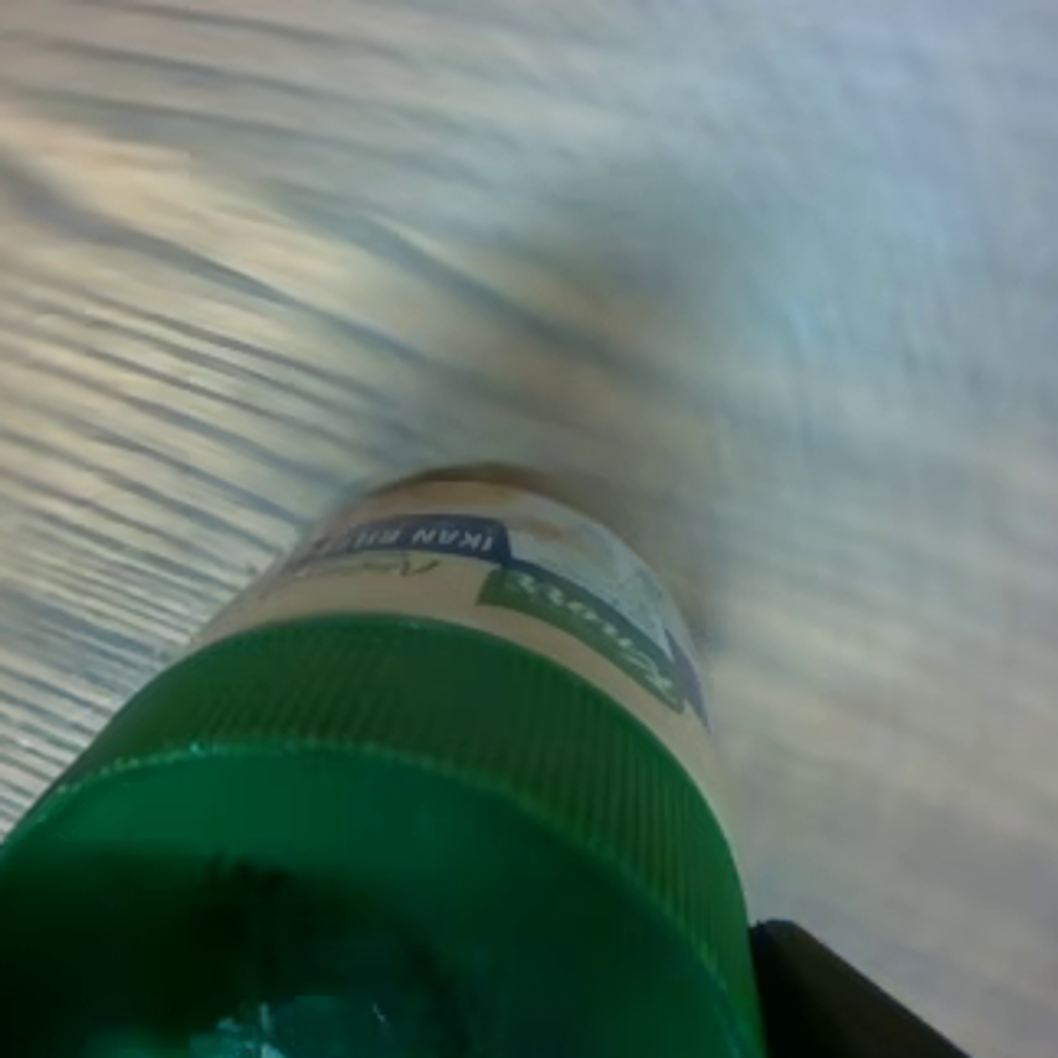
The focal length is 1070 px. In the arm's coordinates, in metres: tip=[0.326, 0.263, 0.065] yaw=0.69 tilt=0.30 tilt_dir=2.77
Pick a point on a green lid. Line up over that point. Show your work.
Green lid: at (352, 935)
Spot straight below the gripper: (387, 974)
Gap right in the picture ≈ 0.001 m
Gap up in the picture ≈ 0.016 m
Picture right, in the arm's axes = (cos(yaw), sin(yaw)) = (cos(0.69), sin(0.69)) = (0.771, 0.637)
Picture up, in the arm's axes = (-sin(yaw), cos(yaw)) = (-0.637, 0.771)
Move = gap right × picture right + gap up × picture up = 0.001 × (0.771, 0.637) + 0.016 × (-0.637, 0.771) = (-0.009, 0.013) m
Goal = tip + move = (0.326, 0.263) + (-0.009, 0.013) = (0.317, 0.276) m
Length of the move = √((-0.009)² + 0.013²) = 0.016 m
Lined up before the move (within 0.02 m)? 0.016 < 0.02, so yes
